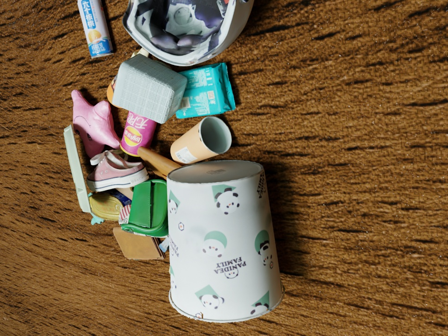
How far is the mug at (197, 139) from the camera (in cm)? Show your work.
Endpoints: (175, 161), (224, 122)
Real size ~ 12.8 cm
Apparent size = sqrt((224 - 175)**2 + (161 - 122)**2) = 63 px
Focal length ~ 430 px
Depth = focal length * real size / apparent size = 430 * 12.8 / 63 = 87.4 cm
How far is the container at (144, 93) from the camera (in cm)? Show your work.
Endpoints: (116, 75), (181, 101)
Real size ~ 13.3 cm
Apparent size = sqrt((181 - 116)**2 + (101 - 75)**2) = 70 px
Depth = focal length * real size / apparent size = 430 * 13.3 / 70 = 81.7 cm
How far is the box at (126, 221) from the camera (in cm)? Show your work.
Endpoints: (119, 211), (166, 236)
Real size ~ 13.0 cm
Apparent size = sqrt((166 - 119)**2 + (236 - 211)**2) = 53 px
Depth = focal length * real size / apparent size = 430 * 13.0 / 53 = 105.5 cm
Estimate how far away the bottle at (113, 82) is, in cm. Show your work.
Endpoints: (142, 48), (113, 105)
Real size ~ 14.3 cm
Apparent size = sqrt((142 - 113)**2 + (105 - 48)**2) = 64 px
Depth = focal length * real size / apparent size = 430 * 14.3 / 64 = 96.1 cm
